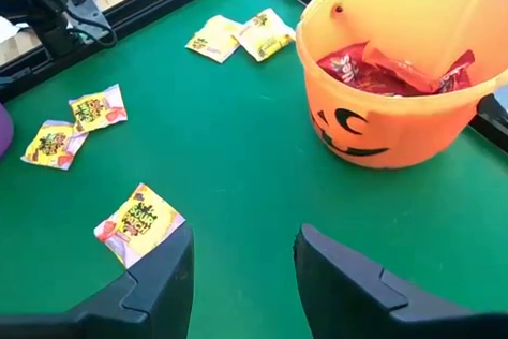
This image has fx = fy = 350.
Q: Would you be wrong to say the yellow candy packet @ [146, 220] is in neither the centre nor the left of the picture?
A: yes
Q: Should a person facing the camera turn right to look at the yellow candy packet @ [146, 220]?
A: yes
